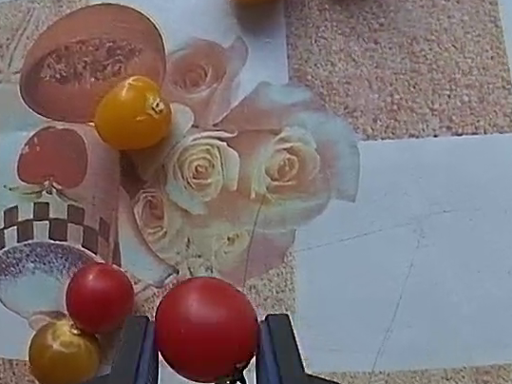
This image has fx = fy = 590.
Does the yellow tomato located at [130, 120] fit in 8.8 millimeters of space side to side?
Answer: no
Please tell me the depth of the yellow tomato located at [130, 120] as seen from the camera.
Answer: 162 millimeters
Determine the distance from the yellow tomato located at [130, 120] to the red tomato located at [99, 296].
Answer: 50 millimeters
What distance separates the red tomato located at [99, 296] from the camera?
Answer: 158 millimeters
